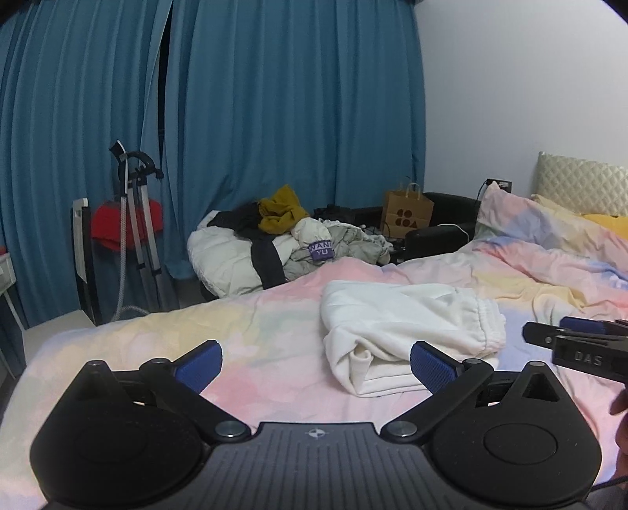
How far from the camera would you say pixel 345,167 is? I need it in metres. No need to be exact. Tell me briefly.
About 1.8 metres.

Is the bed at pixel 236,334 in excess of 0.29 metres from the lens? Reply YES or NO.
YES

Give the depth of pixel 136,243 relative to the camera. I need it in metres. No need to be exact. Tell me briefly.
Maybe 1.4 metres.

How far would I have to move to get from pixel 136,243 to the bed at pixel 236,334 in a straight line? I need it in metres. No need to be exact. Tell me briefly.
Best guess: 1.2 metres.

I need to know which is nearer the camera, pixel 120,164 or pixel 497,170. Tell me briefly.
Pixel 120,164 is nearer.

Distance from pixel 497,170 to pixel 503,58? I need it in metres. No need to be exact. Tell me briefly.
About 0.8 metres, straight-line.

